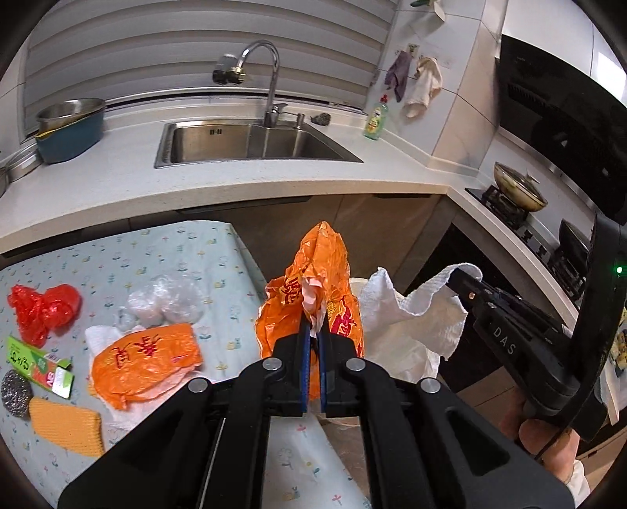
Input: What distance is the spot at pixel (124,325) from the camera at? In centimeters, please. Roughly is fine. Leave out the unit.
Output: 23
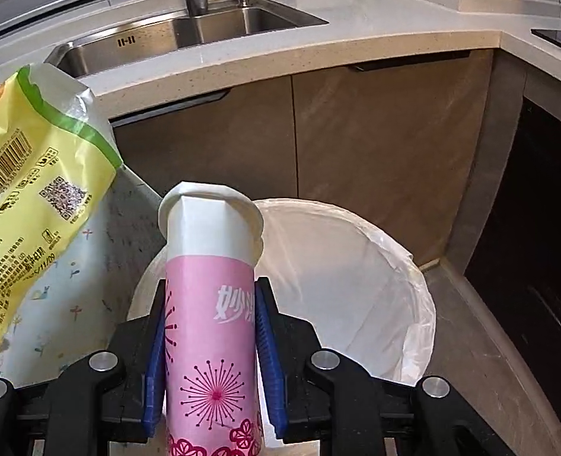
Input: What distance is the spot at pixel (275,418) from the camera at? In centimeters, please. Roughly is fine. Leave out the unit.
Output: 7
